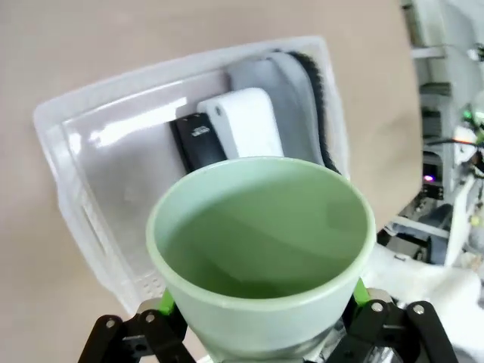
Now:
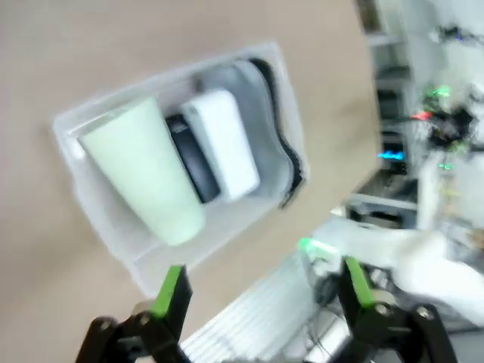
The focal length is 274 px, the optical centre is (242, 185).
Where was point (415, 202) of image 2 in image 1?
[448, 230]
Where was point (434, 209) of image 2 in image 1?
[465, 240]
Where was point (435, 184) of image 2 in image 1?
[469, 212]
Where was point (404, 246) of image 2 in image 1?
[437, 284]
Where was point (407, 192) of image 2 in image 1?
[440, 218]
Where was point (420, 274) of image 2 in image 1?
[448, 320]
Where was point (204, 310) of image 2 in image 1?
hidden
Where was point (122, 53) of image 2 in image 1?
[140, 32]
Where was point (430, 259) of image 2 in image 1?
[461, 304]
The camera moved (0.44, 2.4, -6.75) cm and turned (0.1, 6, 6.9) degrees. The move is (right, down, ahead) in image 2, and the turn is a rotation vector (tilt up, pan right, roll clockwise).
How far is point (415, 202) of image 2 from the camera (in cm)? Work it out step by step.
Same point in image 1: (448, 230)
Lens distortion: too large to triangulate
Depth by eye ≈ 175.0 cm
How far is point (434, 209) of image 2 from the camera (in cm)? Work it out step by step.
Same point in image 1: (465, 240)
Lens distortion: too large to triangulate
Depth by eye ≈ 186.6 cm
